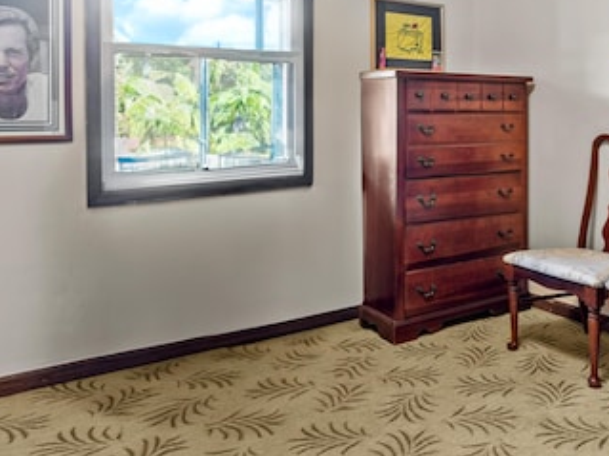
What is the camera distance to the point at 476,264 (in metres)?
3.61

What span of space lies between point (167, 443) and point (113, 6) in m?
1.99

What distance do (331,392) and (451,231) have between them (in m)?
1.19

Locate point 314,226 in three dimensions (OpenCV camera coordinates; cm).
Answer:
(7, -1, 370)

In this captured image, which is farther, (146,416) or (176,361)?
(176,361)

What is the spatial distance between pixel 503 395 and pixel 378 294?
1.09 m

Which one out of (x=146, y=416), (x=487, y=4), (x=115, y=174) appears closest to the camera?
(x=146, y=416)

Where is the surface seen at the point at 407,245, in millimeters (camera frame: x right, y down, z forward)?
(553, 91, 3379)

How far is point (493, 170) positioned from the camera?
11.8 ft

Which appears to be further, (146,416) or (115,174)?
(115,174)

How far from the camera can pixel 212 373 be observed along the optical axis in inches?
123

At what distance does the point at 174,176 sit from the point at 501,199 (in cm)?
182

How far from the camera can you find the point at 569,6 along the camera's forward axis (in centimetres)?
347

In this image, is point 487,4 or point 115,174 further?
point 487,4

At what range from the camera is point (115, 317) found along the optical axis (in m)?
3.23

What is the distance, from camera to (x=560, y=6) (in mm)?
3524

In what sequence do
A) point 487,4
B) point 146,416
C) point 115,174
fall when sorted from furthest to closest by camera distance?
point 487,4
point 115,174
point 146,416

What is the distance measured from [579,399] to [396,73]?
5.93 feet

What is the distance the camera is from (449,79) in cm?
341

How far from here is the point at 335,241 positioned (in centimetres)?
378

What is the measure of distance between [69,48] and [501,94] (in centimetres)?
225

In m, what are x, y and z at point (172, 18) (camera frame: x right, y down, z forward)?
(-0.64, -1.05, 3.31)

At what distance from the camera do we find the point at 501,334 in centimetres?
342
